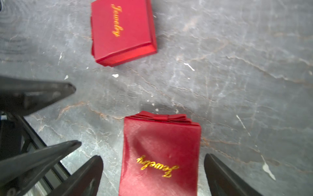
After going 0.03 m forward, am I still short of the shut red jewelry box at [161, 153]? Reply YES or NO.
=> NO.
How far is the shut red jewelry box at [161, 153] laterally from where the fingertips are? Answer in m.
=> right by 0.007
